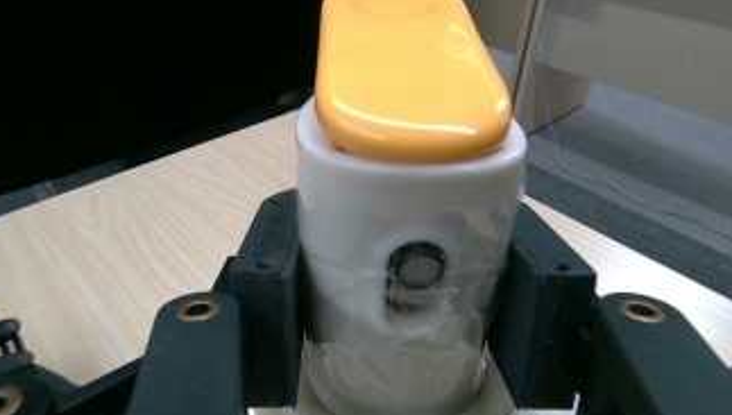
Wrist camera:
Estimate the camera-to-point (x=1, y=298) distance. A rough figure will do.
0.38 m.
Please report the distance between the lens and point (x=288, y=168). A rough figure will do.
0.55 m.
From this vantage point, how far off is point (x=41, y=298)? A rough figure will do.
0.39 m.
